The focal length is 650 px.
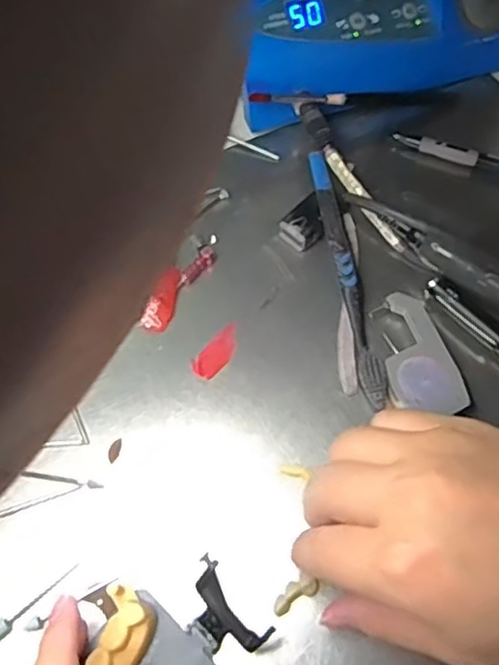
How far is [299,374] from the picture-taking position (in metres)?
0.366

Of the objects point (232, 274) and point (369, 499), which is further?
point (232, 274)

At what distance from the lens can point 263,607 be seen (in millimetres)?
308

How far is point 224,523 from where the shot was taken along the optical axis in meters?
0.334

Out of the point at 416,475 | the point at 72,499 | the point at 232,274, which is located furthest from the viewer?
the point at 232,274

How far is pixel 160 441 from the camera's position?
13.78 inches

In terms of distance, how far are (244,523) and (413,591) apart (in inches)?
5.05

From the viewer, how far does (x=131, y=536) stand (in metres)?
0.332

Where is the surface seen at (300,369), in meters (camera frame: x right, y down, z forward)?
(0.030, 0.020, 0.367)

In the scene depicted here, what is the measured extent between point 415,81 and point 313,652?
0.374 metres

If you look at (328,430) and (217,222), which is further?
(217,222)

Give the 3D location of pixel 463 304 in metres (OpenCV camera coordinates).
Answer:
(0.124, -0.017, 0.366)

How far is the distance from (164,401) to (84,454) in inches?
1.87

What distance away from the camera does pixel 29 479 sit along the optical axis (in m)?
0.340

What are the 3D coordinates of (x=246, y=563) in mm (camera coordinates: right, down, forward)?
(-1, 110, 322)

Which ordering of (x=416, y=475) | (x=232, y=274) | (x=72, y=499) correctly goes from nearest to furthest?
(x=416, y=475) → (x=72, y=499) → (x=232, y=274)

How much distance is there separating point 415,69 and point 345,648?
1.228 ft

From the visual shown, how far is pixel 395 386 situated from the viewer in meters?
0.345

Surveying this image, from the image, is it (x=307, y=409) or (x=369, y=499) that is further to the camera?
(x=307, y=409)

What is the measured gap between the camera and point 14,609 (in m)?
0.313

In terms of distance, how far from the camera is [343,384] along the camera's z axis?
359mm

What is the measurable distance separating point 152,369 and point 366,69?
0.258 metres

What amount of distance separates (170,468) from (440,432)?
0.493 ft
